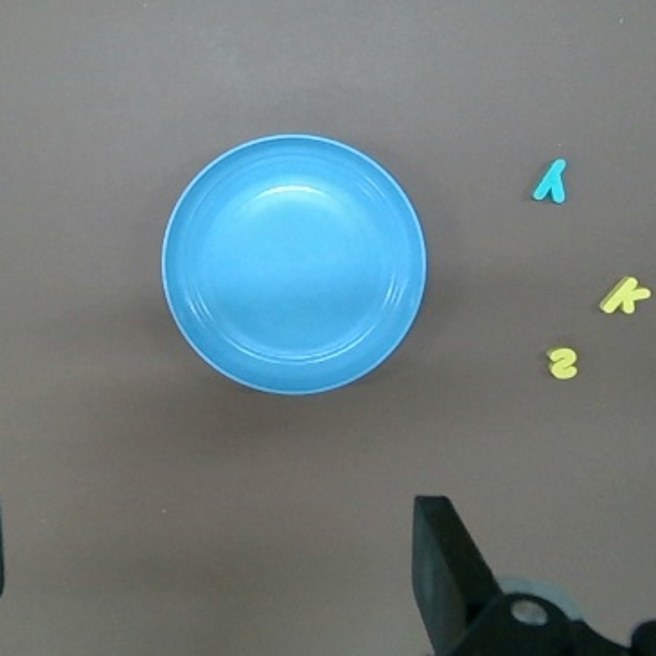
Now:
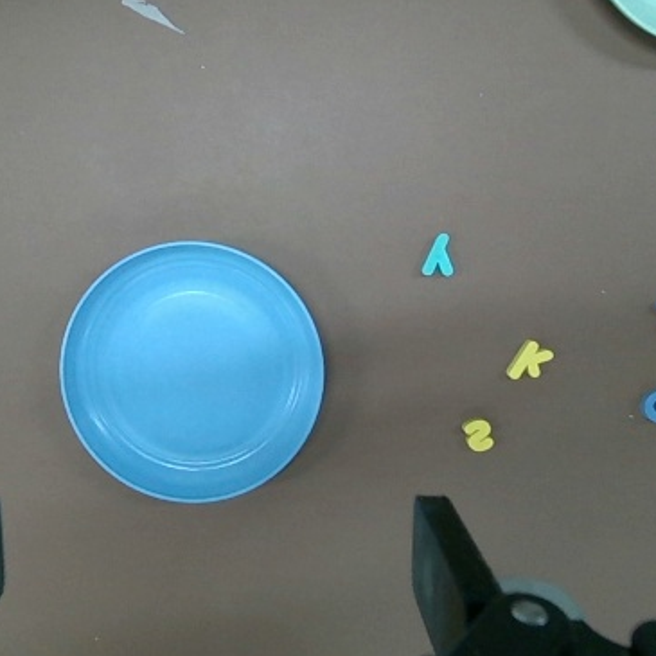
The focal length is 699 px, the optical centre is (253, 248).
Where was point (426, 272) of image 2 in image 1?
[537, 196]
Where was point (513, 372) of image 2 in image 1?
[607, 306]
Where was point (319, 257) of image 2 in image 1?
[431, 169]
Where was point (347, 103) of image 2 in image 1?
[483, 13]
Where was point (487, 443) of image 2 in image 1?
[571, 371]
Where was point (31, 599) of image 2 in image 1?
[105, 468]
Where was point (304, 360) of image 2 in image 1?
[405, 268]
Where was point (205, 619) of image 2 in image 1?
[271, 506]
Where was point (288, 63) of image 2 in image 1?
out of view
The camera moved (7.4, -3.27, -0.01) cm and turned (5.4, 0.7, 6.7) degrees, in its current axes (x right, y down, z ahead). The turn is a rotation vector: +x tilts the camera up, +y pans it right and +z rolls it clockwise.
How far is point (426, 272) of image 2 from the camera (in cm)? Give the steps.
Match in image 1: (537, 196)
Lens distortion: small
Without the rotation = (537, 196) rotated by (-5.4, -0.7, -6.7) degrees = (522, 230)
Parallax in x = 522 - 426 = 96 px
Pixels from centre = 522 - 253 = 269 px
Depth = (focal length · move right - pixels from centre · move ahead) / parallax = (699 · 7.4 - 269 · (-0.01)) / 96 = (5172.6 - (-2.69)) / 96 = 5175.29 / 96 = 53.9 cm
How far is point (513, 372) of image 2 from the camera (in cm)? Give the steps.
Match in image 1: (607, 306)
Lens distortion: small
Without the rotation = (607, 306) rotated by (-5.4, -0.7, -6.7) degrees = (608, 331)
Parallax in x = 608 - 513 = 95 px
Pixels from centre = 608 - 253 = 355 px
Depth = (focal length · move right - pixels from centre · move ahead) / parallax = (699 · 7.4 - 355 · (-0.01)) / 95 = (5172.6 - (-3.55)) / 95 = 5176.15 / 95 = 54.5 cm
